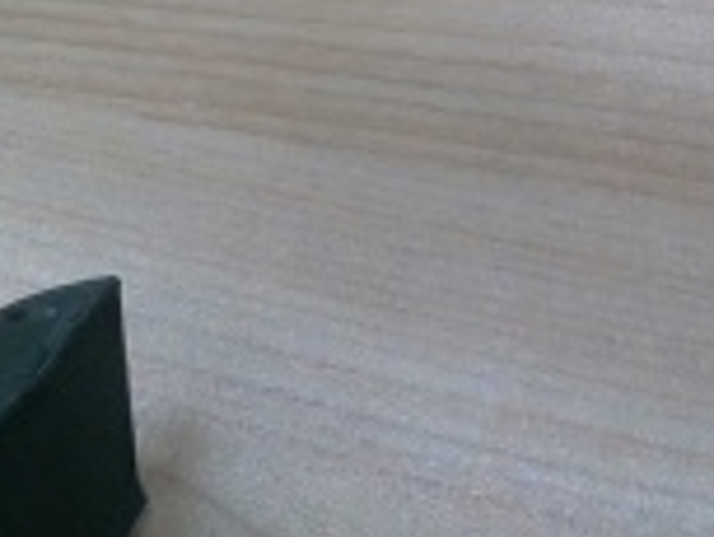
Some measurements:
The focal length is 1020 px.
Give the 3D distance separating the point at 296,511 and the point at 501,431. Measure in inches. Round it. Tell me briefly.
The distance from the point at 296,511 to the point at 501,431 is 1 in.
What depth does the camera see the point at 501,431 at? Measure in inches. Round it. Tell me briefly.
The z-distance from the camera to the point at 501,431 is 4 in.
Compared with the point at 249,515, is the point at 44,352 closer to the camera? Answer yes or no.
Yes
